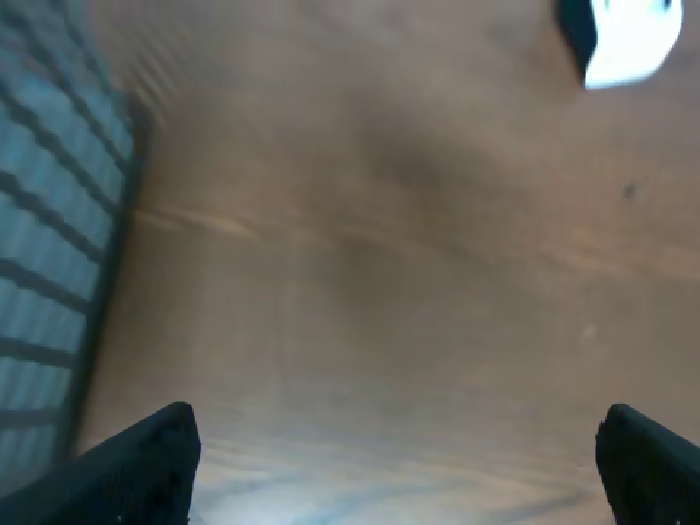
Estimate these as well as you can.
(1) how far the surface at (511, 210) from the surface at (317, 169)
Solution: 17.9 cm
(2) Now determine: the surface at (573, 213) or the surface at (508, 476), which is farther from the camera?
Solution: the surface at (573, 213)
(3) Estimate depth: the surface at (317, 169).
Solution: 43.1 cm
